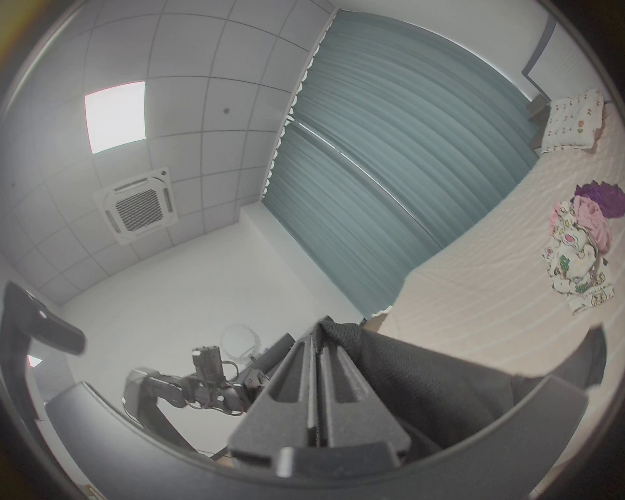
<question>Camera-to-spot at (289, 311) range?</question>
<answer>Maybe 2.53 m.</answer>
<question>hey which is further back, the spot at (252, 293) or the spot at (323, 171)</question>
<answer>The farther one is the spot at (252, 293).</answer>
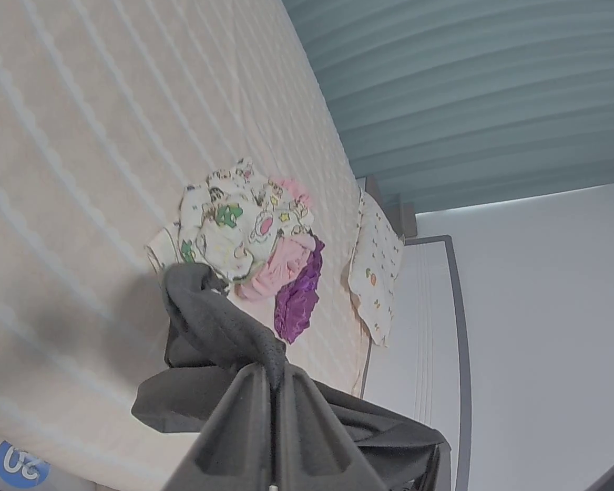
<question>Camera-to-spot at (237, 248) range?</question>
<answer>Maybe 0.39 m.</answer>
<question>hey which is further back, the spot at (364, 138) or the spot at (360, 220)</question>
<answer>The farther one is the spot at (364, 138).</answer>
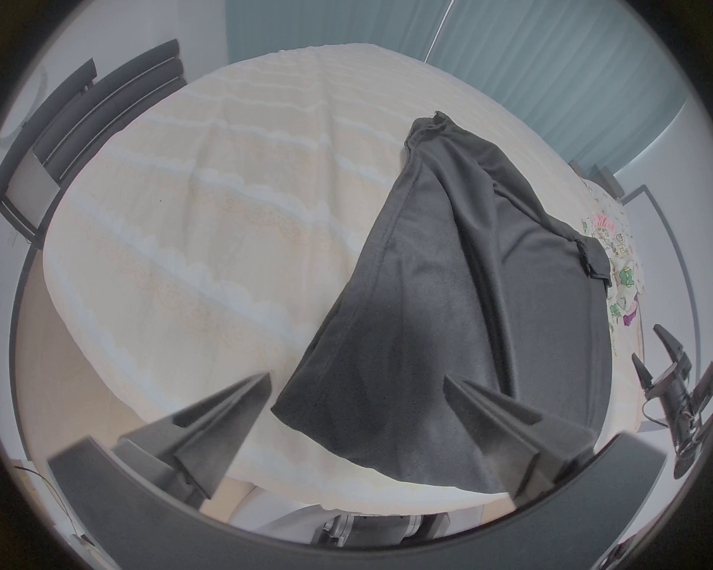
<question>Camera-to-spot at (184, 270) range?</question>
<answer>Maybe 0.10 m.</answer>
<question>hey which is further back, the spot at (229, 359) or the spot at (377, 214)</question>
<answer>The farther one is the spot at (377, 214).</answer>
